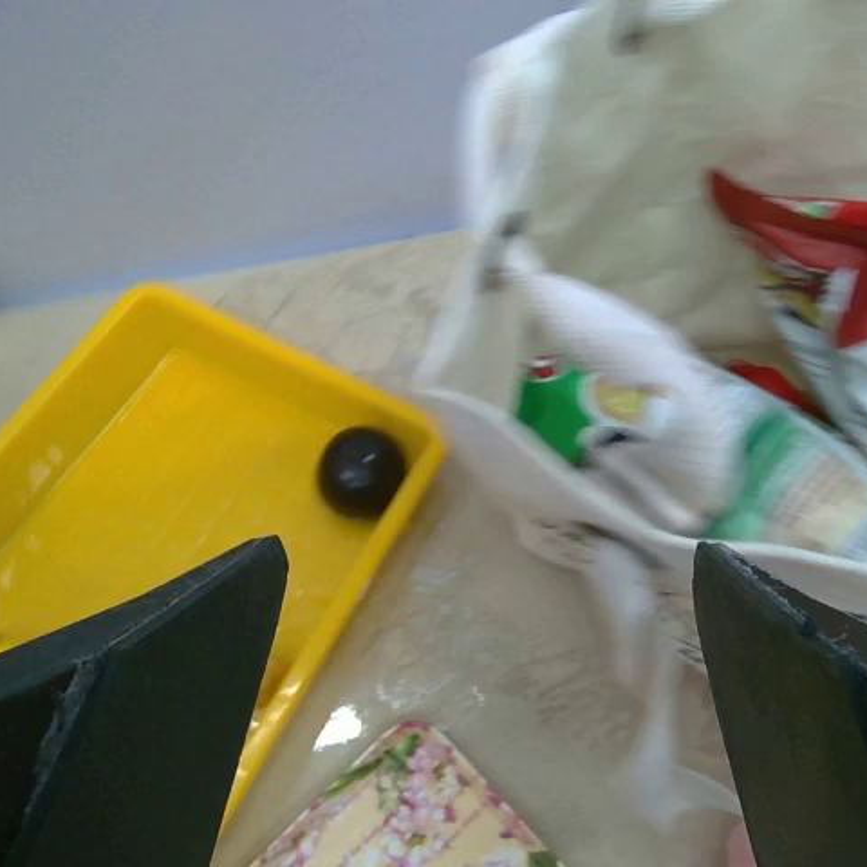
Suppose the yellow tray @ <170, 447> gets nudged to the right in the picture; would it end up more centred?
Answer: yes
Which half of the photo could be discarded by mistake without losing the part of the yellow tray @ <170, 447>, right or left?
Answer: right
